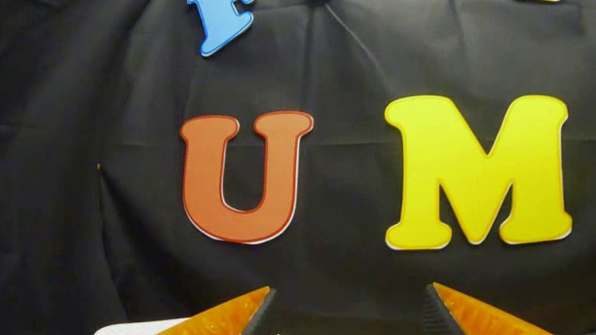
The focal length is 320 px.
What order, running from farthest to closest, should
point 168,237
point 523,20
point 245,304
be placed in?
point 168,237
point 523,20
point 245,304

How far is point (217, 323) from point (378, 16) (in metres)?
0.651

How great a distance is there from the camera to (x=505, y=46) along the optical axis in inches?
18.05

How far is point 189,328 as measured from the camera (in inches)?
4.00

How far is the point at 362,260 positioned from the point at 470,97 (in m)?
0.381

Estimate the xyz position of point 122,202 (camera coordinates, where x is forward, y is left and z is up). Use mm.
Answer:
(716, 462, -100)

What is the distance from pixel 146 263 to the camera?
0.692m

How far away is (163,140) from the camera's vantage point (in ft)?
2.312

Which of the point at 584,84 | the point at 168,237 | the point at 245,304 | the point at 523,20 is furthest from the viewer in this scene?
the point at 168,237

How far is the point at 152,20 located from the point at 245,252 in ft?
2.611

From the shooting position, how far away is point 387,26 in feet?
1.810

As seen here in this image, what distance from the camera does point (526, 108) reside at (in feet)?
1.412

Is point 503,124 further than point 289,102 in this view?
No

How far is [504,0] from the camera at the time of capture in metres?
0.463

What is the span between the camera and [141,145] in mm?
718

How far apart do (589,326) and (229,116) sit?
3.013 ft

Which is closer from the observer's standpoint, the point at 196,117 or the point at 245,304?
the point at 245,304

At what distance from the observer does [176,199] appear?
66.8 centimetres

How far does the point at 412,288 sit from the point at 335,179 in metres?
0.259

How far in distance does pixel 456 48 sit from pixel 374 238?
1.420 ft

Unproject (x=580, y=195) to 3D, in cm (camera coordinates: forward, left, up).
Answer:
(37.1, -47.9, -5.8)

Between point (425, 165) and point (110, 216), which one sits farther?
point (110, 216)

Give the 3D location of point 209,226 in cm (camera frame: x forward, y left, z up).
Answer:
(62.5, 18.8, -13.7)
